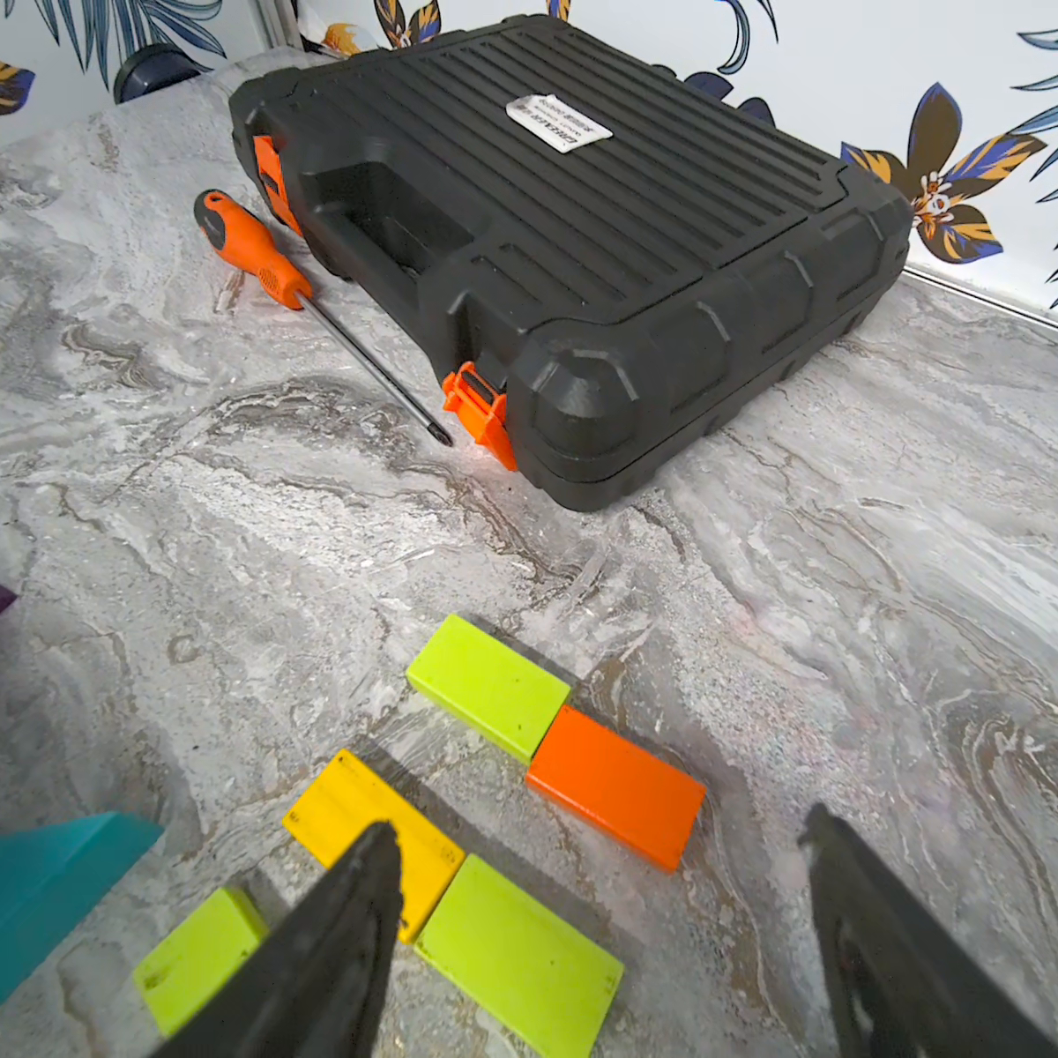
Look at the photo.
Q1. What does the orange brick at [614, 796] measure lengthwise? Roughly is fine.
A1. 6 centimeters

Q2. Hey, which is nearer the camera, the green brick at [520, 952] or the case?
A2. The green brick

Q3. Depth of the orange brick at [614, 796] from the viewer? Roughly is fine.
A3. 21 centimeters

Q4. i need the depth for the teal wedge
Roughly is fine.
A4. 18 centimeters

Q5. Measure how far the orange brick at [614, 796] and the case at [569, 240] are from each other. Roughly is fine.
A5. 25 centimeters

